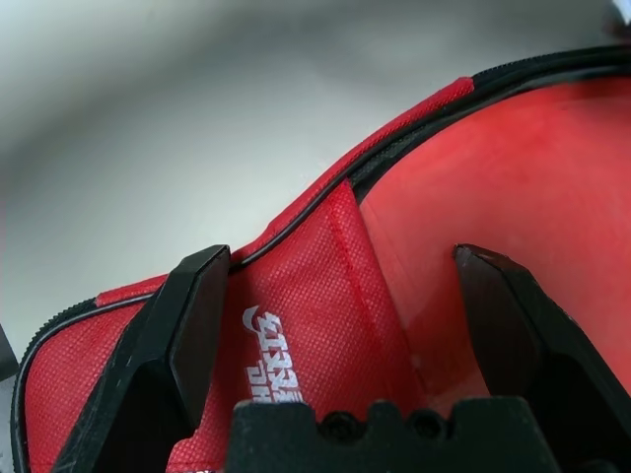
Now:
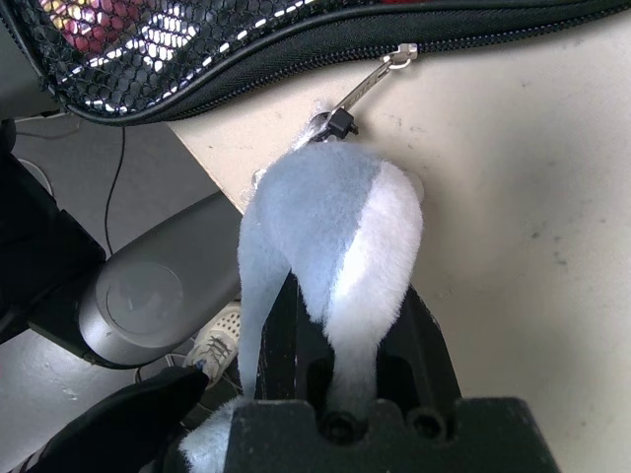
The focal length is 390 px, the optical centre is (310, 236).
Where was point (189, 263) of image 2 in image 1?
out of view
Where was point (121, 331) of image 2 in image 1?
out of view
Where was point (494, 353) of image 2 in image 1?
out of view
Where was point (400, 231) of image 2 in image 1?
out of view
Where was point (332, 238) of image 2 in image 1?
out of view
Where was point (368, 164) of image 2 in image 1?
out of view
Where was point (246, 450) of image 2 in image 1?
on the gripper
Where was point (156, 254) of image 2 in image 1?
out of view
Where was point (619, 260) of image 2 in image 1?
out of view
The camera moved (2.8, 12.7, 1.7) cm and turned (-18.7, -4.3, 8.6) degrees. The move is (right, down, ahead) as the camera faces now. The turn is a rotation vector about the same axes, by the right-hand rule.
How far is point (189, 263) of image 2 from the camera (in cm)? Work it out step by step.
Match in image 1: out of view, so can't triangulate
Depth by eye: about 30.3 cm
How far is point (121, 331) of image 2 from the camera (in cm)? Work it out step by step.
Match in image 1: out of view, so can't triangulate
Depth by eye: about 30.0 cm
